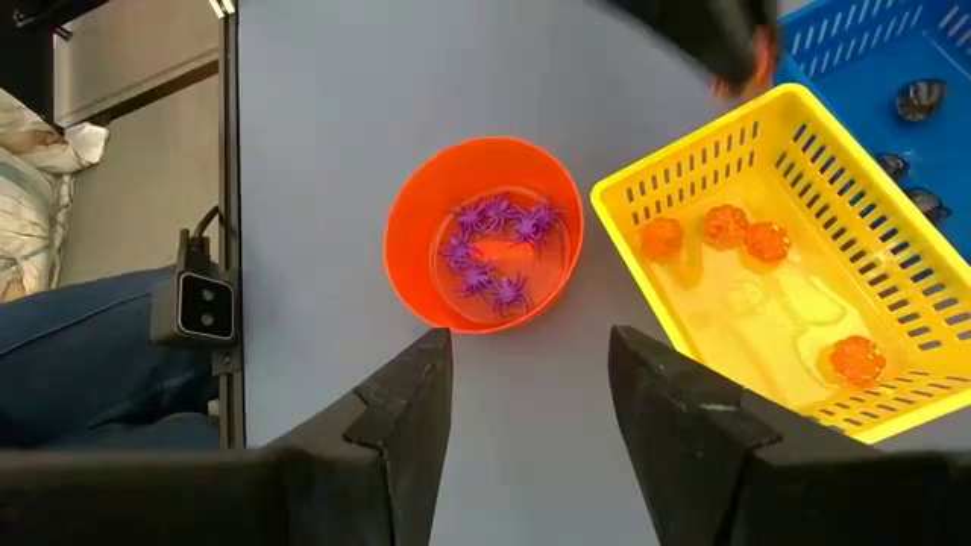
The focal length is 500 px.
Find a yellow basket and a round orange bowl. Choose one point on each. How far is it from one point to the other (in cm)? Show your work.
Yellow basket: at (871, 278), depth ≈ 23.7 cm
Round orange bowl: at (493, 166), depth ≈ 31.1 cm
Gap in the image plane ≈ 19.5 cm
Depth gap = 31.1 - 23.7 = 7.4 cm
Distance = sqrt(gap in the image plane^2 + depth gap^2) = sqrt(19.5^2 + 7.4^2) = 20.9 cm
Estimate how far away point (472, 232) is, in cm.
32.5
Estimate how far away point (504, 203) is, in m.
0.317
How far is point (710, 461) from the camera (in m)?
0.067
